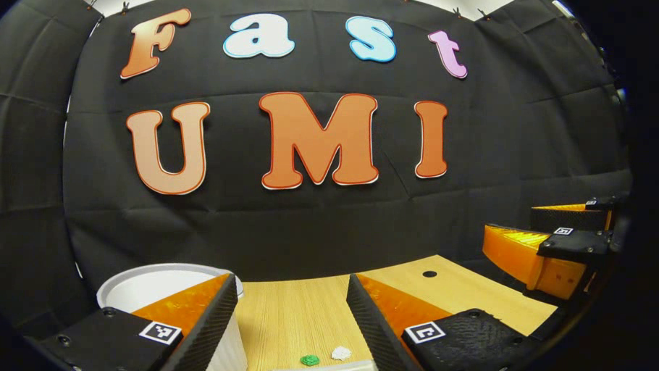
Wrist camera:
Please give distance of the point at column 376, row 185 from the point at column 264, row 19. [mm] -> 575 mm
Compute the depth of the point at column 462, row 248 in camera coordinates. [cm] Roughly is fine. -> 65 cm
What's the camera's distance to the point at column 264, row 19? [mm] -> 426 mm
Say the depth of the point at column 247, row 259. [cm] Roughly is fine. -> 56 cm
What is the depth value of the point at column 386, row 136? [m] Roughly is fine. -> 0.58 m
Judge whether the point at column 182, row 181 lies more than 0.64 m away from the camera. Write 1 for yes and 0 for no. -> 0
